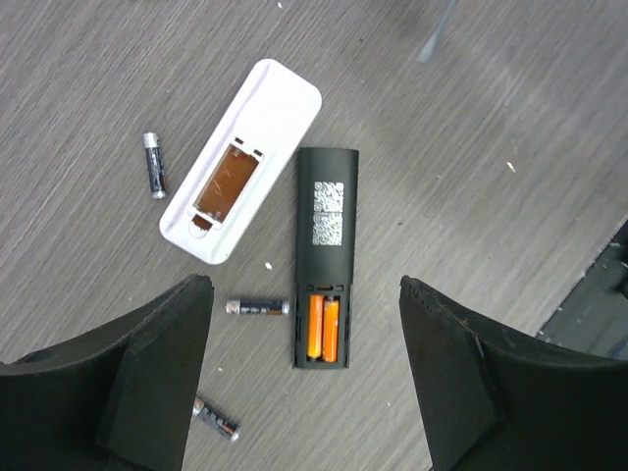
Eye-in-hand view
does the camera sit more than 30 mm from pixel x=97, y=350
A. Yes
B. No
A
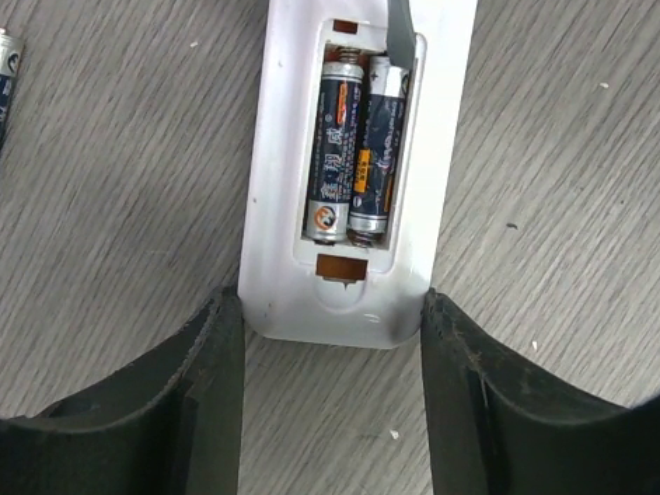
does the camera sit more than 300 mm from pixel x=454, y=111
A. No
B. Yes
A
